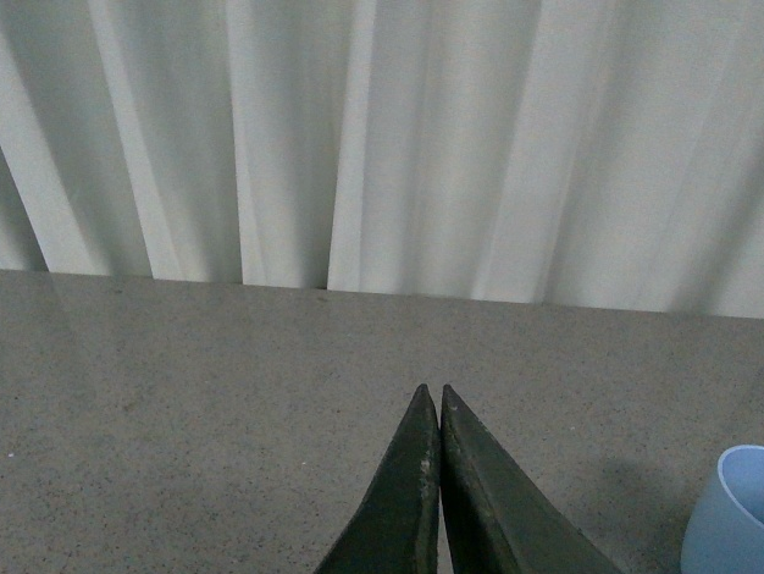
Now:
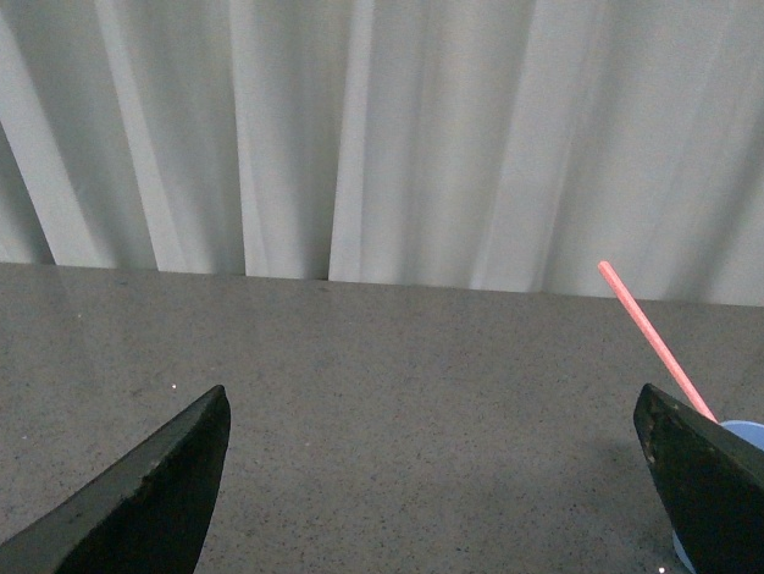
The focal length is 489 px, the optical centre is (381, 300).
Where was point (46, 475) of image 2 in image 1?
[33, 496]
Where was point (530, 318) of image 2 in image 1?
[532, 330]
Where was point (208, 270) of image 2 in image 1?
[204, 278]
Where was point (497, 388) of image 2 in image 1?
[499, 404]
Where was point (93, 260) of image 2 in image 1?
[86, 267]
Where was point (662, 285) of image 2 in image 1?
[666, 296]
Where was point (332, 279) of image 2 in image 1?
[331, 288]
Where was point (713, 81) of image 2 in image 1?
[722, 91]
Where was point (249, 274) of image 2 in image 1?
[246, 282]
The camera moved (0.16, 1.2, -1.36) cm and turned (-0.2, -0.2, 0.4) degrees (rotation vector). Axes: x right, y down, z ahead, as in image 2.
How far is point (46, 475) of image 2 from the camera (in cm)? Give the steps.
Same point in image 1: (33, 496)
Lens distortion: small
Without the rotation = (33, 496) rotated by (0.2, 0.2, -0.4) degrees = (37, 496)
Disparity in y = 496 - 475 = 21 px
Pixels from centre = 496 - 300 = 196 px
Depth = (focal length * move down - pixels from centre * move ahead) / disparity = (489 * 1.2 - 196 * (-1.36)) / 21 = (586.8 - (-266.56)) / 21 = 853.36 / 21 = 40.6 cm
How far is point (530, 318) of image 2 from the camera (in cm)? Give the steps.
Same point in image 1: (532, 330)
Lens distortion: small
Without the rotation = (532, 330) rotated by (0.2, 0.2, -0.4) degrees = (534, 327)
Disparity in y = 327 - 318 = 9 px, too small to triangulate
Estimated depth ≈ 64.9 cm
